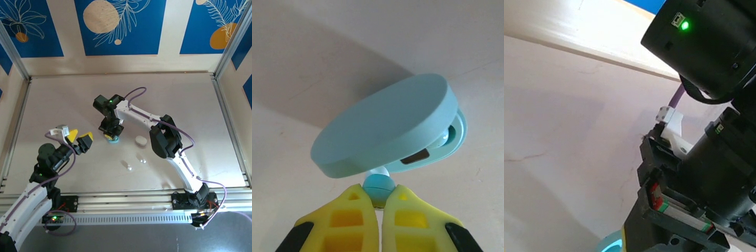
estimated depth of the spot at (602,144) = 433 mm
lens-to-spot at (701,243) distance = 186 mm
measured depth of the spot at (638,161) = 443 mm
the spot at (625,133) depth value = 486 mm
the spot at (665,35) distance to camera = 164 mm
